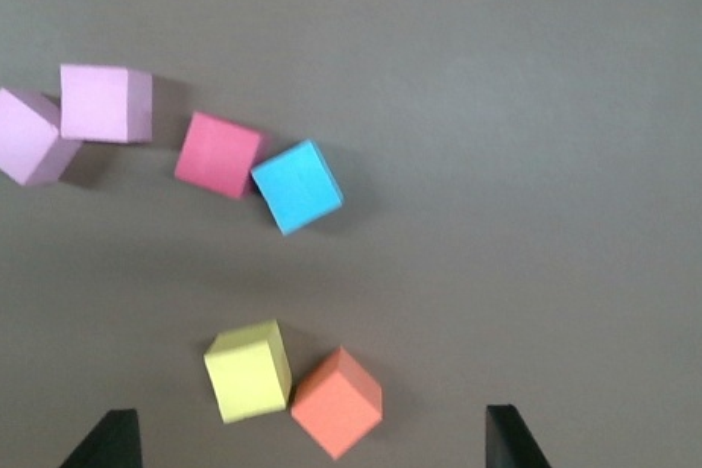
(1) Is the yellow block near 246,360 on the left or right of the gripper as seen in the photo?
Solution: The yellow block near 246,360 lies to the gripper's left.
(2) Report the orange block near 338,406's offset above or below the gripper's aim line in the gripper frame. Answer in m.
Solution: The up/down offset of the orange block near 338,406 from the tool axis, in the gripper's frame, is 0.165 metres down.
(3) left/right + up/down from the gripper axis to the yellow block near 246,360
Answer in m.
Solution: In the gripper's frame, pointing the fingers straight at the yellow block near 246,360 calls for a shift of 0.080 metres to the left and 0.123 metres down.
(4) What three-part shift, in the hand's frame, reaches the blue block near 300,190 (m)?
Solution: The fingertips will meet the blue block near 300,190 after a gripper-frame move of 0.031 metres to the left, 0.028 metres up and 0.349 metres forward.
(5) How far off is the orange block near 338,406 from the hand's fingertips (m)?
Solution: Measured at the fingertips, my distance to the orange block near 338,406 is 0.380 metres.
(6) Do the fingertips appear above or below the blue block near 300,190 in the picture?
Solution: In the picture, the fingertips are below the blue block near 300,190.
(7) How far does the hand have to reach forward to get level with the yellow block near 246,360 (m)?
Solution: The approach depth from the fingertips to the yellow block near 246,360 is about 0.345 metres.
